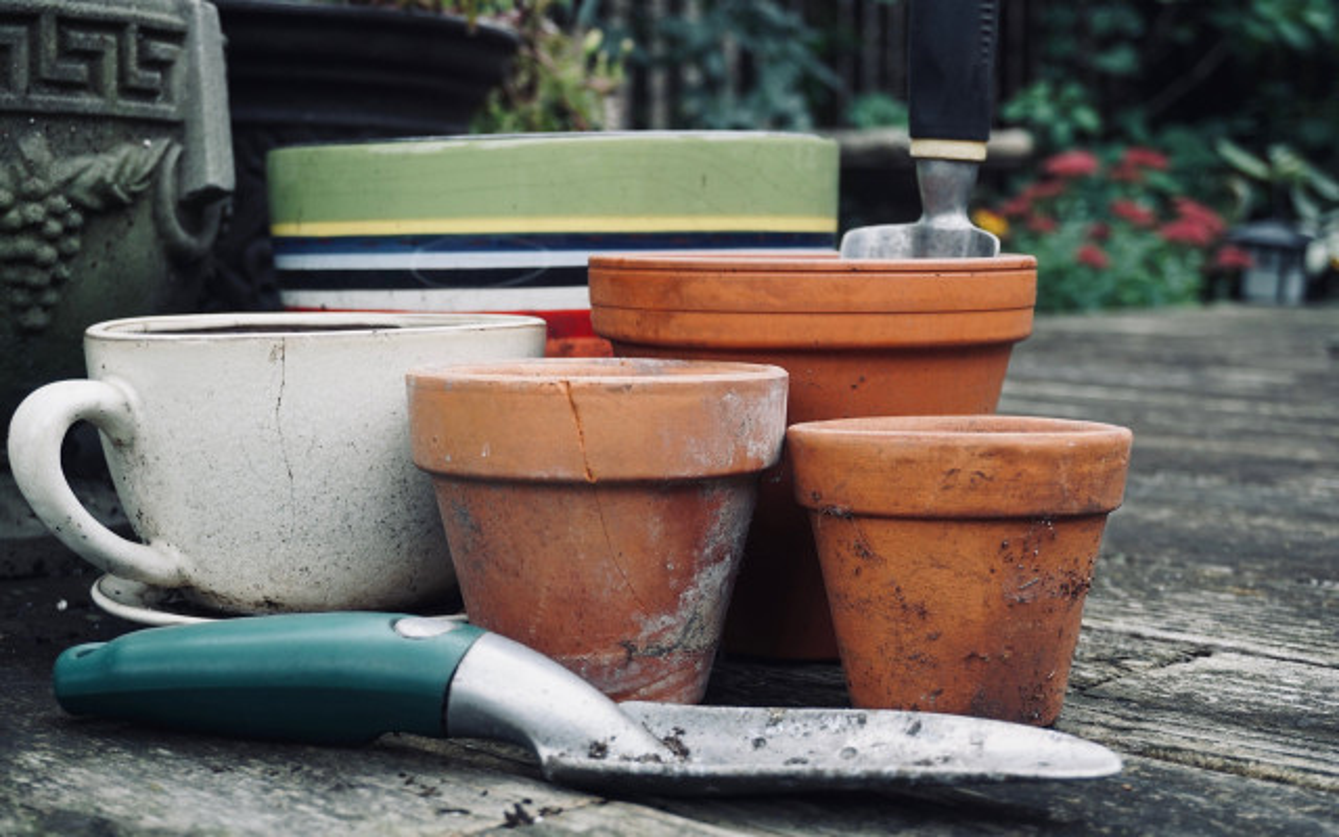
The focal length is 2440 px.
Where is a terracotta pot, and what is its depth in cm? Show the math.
Pixel: (829, 373)
Edges: (729, 649), (917, 260)
Size in pixels = √((917 - 729)² + (649 - 260)²) = 432 px
Physical size ≈ 13.7 cm
Depth = focal length × physical size / size in pixels = 2440 × 13.7 / 432 = 77.4 cm
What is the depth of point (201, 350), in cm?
74.8
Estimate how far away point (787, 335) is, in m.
0.765
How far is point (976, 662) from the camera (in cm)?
71.6
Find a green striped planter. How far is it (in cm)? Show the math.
Pixel: (532, 216)
Edges: (273, 237), (833, 187)
Size in pixels = √((833 - 273)² + (237 - 187)²) = 562 px
Physical size ≈ 20.2 cm
Depth = focal length × physical size / size in pixels = 2440 × 20.2 / 562 = 87.7 cm
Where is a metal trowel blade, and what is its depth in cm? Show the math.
Pixel: (823, 754)
Edges: (538, 754), (1107, 750)
Size in pixels = √((1107 - 538)² + (754 - 750)²) = 569 px
Physical size ≈ 15.3 cm
Depth = focal length × physical size / size in pixels = 2440 × 15.3 / 569 = 65.6 cm
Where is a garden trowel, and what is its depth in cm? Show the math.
Pixel: (524, 706)
Edges: (63, 655), (1109, 773)
Size in pixels = √((1109 - 63)² + (773 - 655)²) = 1053 px
Physical size ≈ 29.1 cm
Depth = focal length × physical size / size in pixels = 2440 × 29.1 / 1053 = 67.4 cm
